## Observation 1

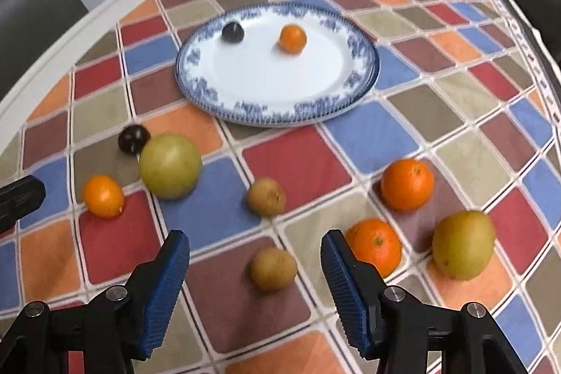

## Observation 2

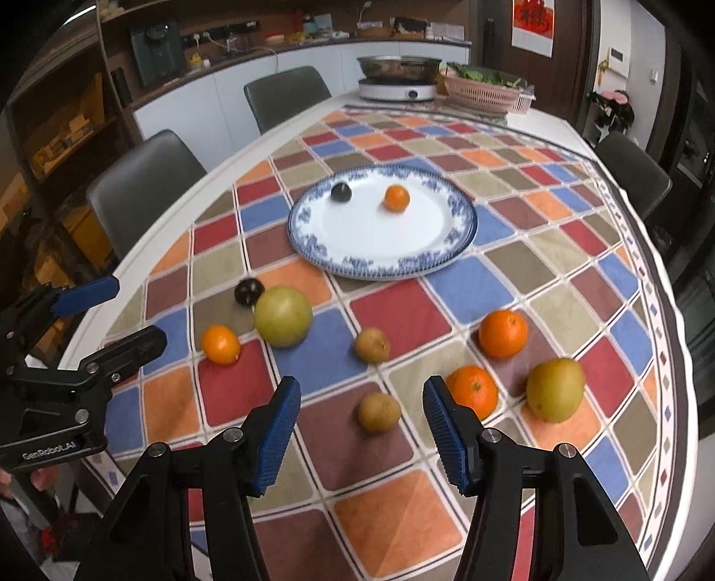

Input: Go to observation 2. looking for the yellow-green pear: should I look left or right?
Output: right
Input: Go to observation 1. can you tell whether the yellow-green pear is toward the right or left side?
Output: right
